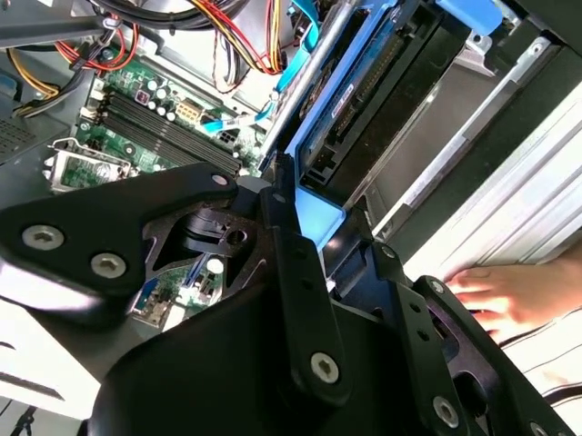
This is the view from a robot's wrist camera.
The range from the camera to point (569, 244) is 0.420 m.
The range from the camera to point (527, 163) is 0.366 m.
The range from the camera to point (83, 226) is 0.070 m.
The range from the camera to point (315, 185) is 0.154 m.
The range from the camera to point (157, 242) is 0.093 m.
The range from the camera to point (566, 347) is 0.517 m.
